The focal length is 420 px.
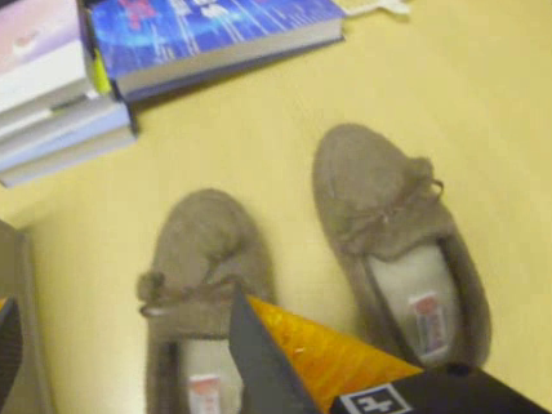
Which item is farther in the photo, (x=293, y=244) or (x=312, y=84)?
(x=312, y=84)

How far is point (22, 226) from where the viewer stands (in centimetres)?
35.6

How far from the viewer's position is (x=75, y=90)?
1.109 feet

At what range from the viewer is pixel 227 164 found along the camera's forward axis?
37.3cm

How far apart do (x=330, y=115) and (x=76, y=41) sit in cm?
26.4

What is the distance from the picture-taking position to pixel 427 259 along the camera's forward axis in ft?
0.810

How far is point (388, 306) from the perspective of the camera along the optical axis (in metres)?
0.243

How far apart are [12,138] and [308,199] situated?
0.951 feet

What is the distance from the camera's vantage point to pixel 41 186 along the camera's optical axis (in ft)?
1.244

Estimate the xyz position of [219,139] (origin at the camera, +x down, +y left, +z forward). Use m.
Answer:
(-0.071, 0.051, 0.388)

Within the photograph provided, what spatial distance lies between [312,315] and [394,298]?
2.95 inches

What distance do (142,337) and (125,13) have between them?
1.303 feet

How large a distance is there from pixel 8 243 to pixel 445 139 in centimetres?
40.2

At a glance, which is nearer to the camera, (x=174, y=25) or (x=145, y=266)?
(x=145, y=266)

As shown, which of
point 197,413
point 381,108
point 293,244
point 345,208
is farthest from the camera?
point 381,108

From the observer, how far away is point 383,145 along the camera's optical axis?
11.15 inches

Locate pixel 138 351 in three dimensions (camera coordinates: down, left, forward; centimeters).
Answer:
(12.8, 9.3, 29.2)

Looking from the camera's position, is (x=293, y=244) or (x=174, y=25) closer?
(x=293, y=244)

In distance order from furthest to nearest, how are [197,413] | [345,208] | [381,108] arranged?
[381,108], [345,208], [197,413]

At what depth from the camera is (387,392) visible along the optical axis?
0.085 m

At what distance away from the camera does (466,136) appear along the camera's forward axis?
1.199ft

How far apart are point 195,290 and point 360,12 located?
404 millimetres

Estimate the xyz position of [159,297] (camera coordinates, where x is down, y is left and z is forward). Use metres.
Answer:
(0.063, 0.066, 0.241)
